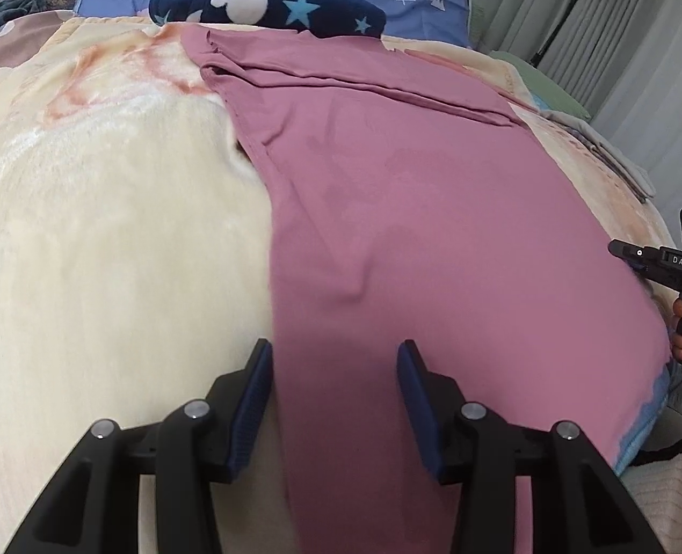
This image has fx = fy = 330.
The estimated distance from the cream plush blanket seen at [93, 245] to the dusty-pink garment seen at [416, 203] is 17.4 cm.
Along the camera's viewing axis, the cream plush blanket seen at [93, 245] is 11.3 cm out.
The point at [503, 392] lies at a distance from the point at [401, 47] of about 83.0 cm.
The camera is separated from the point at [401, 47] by 66.9 cm.
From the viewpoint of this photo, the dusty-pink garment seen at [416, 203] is 19.1 cm away.
